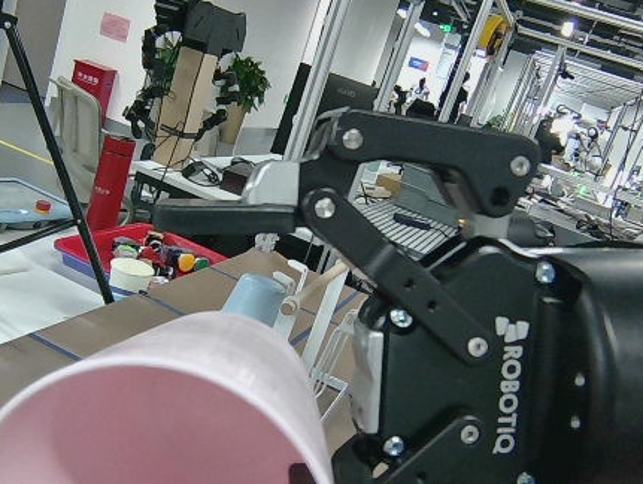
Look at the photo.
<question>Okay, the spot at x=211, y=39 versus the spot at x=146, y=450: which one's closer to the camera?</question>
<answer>The spot at x=146, y=450, by the look of it.</answer>
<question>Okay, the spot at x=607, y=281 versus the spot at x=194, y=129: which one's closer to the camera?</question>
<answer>The spot at x=607, y=281, by the look of it.</answer>
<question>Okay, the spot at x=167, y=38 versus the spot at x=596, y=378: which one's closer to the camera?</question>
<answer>The spot at x=596, y=378, by the look of it.</answer>
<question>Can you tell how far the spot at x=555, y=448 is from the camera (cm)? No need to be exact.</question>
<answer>It's 20 cm away.</answer>
